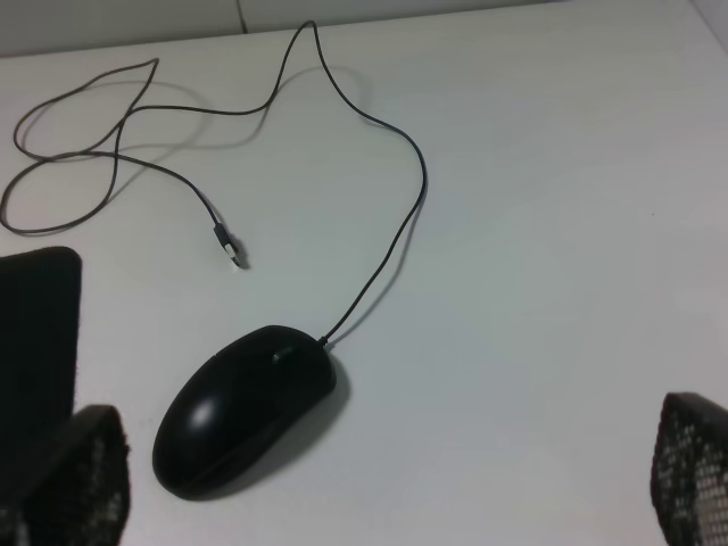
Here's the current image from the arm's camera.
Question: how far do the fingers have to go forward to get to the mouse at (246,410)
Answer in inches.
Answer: 8 inches

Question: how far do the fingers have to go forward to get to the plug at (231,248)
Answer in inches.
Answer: 14 inches

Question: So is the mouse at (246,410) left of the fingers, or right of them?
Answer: left

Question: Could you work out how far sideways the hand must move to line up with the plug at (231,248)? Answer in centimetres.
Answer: left 8 centimetres

